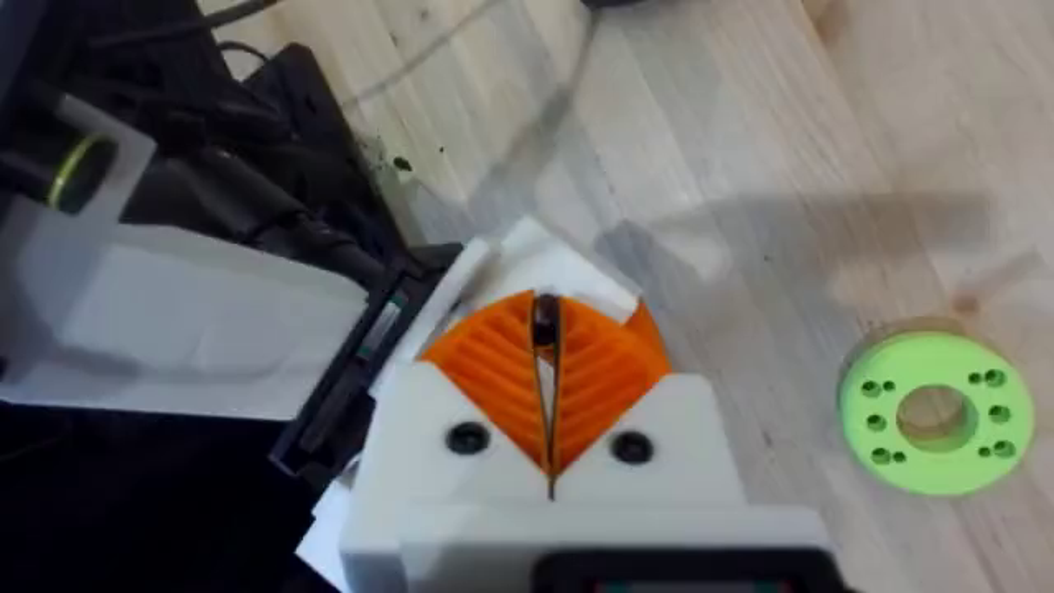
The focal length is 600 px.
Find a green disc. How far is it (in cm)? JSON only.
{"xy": [946, 466], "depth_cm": 32.4}
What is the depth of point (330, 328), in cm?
21.0
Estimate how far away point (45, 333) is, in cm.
15.2
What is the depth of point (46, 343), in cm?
15.4
